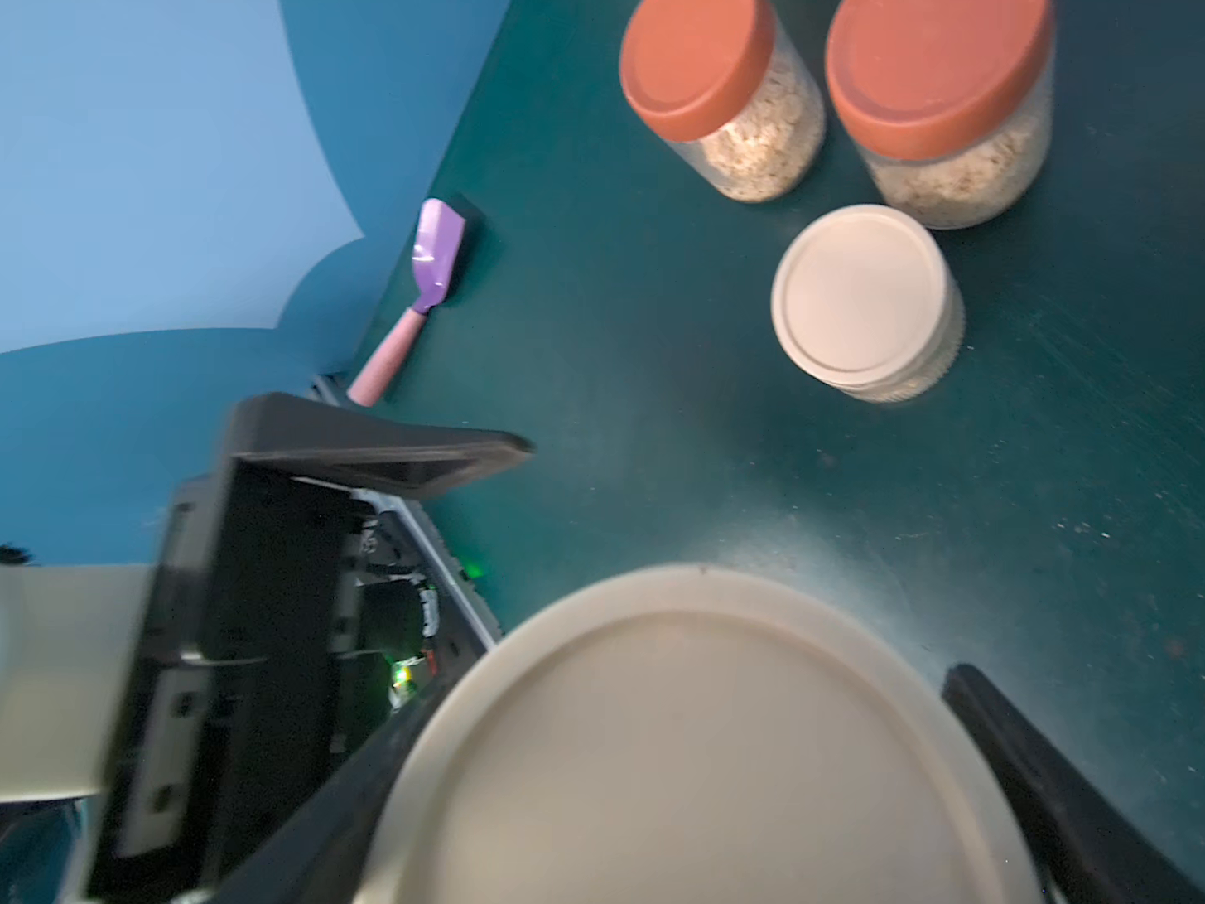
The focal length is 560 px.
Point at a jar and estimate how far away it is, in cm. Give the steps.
Position in the image: (720, 87)
Opposite edges: (657, 134), (786, 38)
Apparent size = √((786 - 657)² + (134 - 38)²) = 161 px
Physical size ≈ 8.0 cm
Distance from the camera = focal length × physical size / apparent size = 560 × 8.0 / 161 = 27.8 cm
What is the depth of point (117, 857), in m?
0.124
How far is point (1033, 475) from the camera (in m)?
0.273
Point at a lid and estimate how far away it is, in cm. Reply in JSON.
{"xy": [941, 36], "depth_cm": 21.3}
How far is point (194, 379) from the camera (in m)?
0.581
